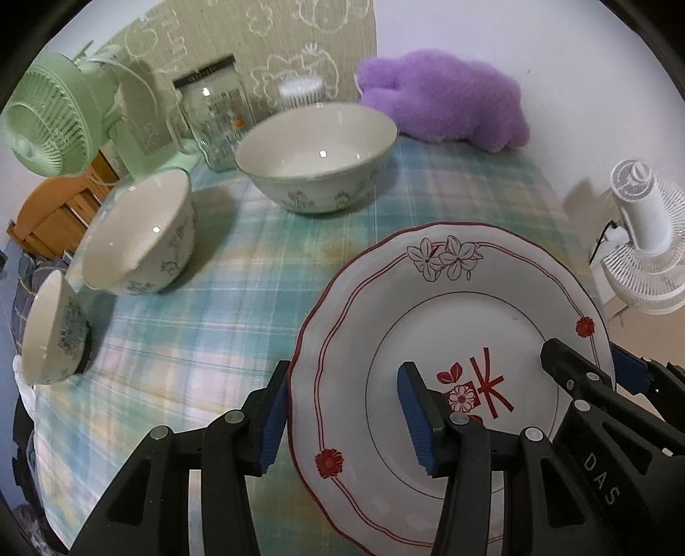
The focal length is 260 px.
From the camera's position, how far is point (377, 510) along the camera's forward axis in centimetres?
8.3

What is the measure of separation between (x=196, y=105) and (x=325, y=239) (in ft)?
0.689

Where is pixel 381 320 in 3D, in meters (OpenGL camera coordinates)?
(0.018, -0.011, -0.129)

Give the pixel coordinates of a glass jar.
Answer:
[214, 116]

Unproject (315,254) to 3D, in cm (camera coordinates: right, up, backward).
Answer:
(-2.3, 3.5, -20.4)

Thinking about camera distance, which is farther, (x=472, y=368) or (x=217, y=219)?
(x=217, y=219)

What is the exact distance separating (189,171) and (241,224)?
0.564ft

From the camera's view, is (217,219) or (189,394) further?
(217,219)

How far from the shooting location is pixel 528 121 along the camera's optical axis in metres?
0.278

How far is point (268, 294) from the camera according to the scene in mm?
192

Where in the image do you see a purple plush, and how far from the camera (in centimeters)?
(445, 103), 21.9 centimeters

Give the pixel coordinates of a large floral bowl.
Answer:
[317,158]

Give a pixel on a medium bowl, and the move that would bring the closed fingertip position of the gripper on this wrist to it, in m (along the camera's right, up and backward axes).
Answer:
[137,231], offset (-0.203, 0.100, -0.061)

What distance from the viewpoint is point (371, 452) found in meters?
0.103

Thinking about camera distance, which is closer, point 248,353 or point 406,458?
point 406,458

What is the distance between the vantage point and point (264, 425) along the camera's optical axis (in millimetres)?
75

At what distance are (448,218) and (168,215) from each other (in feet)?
0.829

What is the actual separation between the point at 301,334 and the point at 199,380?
0.110 metres

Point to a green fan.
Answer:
(52, 120)

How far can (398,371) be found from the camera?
0.120 metres

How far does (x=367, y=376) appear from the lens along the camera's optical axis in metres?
0.121

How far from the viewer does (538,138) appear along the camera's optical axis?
11.80 inches

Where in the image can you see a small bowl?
(52, 329)
